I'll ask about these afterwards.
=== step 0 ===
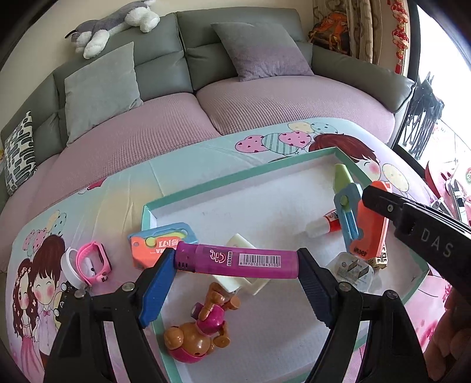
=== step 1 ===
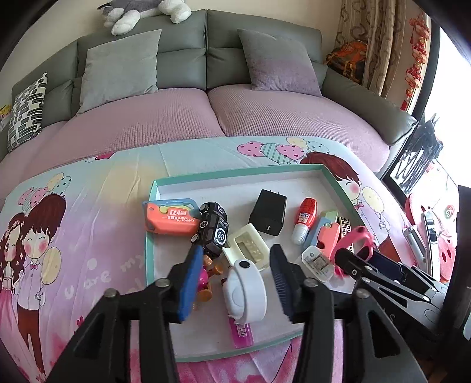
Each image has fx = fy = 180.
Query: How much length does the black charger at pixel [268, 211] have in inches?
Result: around 2.2 inches
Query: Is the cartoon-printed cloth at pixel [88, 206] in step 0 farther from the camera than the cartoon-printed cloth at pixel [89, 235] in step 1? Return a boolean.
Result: true
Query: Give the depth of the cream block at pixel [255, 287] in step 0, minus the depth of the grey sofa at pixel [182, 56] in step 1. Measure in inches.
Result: -20.0 inches
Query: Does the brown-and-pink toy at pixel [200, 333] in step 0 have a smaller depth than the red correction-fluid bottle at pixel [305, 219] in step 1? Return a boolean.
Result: true
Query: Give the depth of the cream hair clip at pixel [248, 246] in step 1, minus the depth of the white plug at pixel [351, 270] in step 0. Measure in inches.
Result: 2.7 inches
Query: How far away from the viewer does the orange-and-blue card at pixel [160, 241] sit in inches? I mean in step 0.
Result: around 6.4 inches
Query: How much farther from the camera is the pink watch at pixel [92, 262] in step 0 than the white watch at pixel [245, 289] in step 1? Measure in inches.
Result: 2.0 inches
